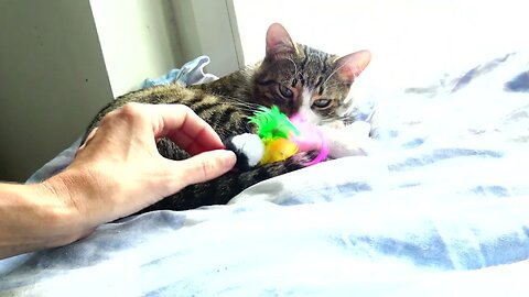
### What's the camera depth reading for the cat toy @ [277, 140], in cm?
Roughly 81.9 cm

### Need depth of pixel [155, 165] from the camera. I need it in cm.
Roughly 69.3 cm

### Please determine how far apart the pink feather @ [310, 139] and the cat toy @ [277, 140] are. I need it in cm.
Roughly 4.3 cm

### Checking: how far is pixel [28, 12] from my camera right now, in cm?
Roughly 106.2 cm

### Give me the depth of the yellow pompom @ [278, 150]. I need it in cm.
Roughly 80.8 cm

### Who's farther from the camera here, the pink feather @ [310, 139] or pixel [507, 245]?
The pink feather @ [310, 139]

### Estimate depth: the green feather @ [272, 123]. I need it in cm.
Roughly 83.5 cm

